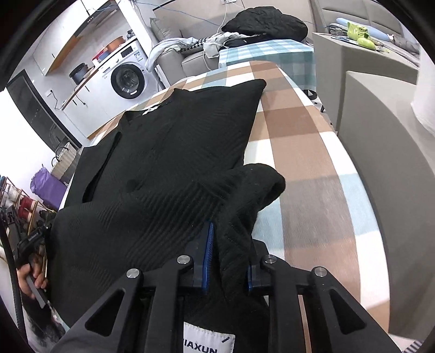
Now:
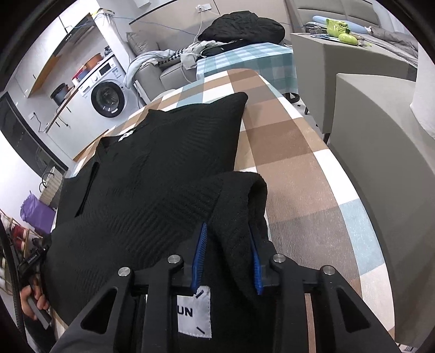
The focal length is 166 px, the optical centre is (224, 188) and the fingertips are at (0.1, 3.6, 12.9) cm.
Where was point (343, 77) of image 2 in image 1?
[352, 74]
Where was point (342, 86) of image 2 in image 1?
[351, 83]
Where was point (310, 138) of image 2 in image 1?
[318, 122]
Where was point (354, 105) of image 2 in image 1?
[360, 99]
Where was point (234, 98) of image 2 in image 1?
[254, 83]
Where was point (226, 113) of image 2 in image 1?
[247, 95]
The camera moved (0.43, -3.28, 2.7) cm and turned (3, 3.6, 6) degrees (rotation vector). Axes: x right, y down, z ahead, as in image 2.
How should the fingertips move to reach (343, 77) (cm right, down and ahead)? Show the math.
In image 1: (352, 74)
Lens distortion: too large to triangulate
Estimated depth ≈ 13.9 cm
Right of the camera ≈ 15.8 cm
Down from the camera ≈ -14.7 cm
From the fingertips = (right, down, depth) - fingertips = (15.8, -14.7, 13.9) - (0.1, 3.6, 12.9) = (15.7, -18.3, 1.0) cm
Between the fingers? no
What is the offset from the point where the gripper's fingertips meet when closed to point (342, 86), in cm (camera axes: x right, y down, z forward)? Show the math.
In image 1: (351, 83)
Lens distortion: too large to triangulate
Estimated depth ≈ 14.6 cm
Right of the camera ≈ 15.6 cm
Down from the camera ≈ -13.4 cm
From the fingertips = (right, down, depth) - fingertips = (15.6, -13.4, 14.6) - (0.1, 3.6, 12.9) = (15.5, -17.0, 1.7) cm
Between the fingers? no
